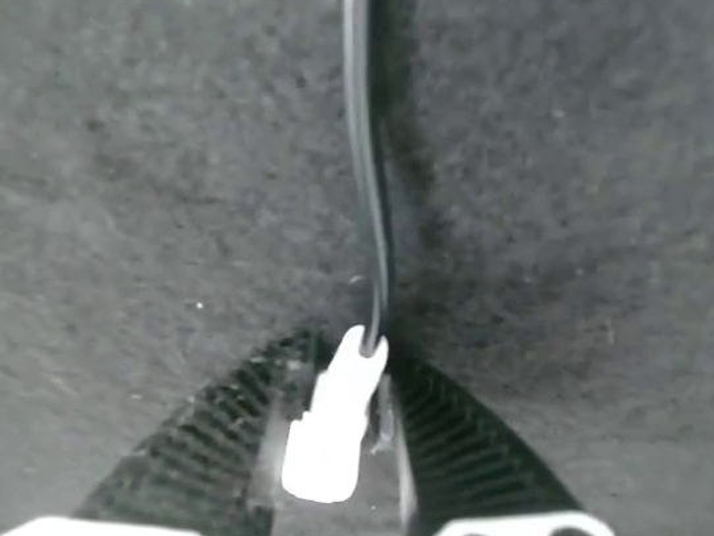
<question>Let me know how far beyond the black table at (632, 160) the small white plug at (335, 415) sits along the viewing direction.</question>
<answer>about 4.0 centimetres</answer>
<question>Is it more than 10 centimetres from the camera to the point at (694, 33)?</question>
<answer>no</answer>
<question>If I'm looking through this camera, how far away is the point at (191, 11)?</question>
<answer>about 7.4 centimetres</answer>
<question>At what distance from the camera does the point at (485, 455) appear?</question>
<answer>about 9.3 centimetres</answer>
